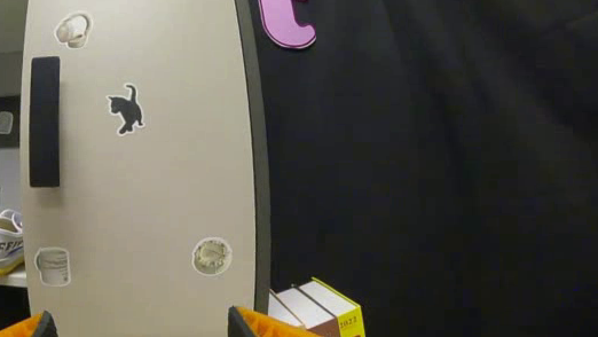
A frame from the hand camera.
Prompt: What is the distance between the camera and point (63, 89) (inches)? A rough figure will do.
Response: 13 inches

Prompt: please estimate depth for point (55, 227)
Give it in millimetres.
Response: 324 millimetres

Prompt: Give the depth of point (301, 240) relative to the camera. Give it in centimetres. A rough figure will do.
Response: 95 centimetres

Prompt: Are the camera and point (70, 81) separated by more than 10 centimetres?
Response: yes

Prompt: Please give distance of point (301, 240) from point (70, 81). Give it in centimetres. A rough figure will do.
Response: 74 centimetres

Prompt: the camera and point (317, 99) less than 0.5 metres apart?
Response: no

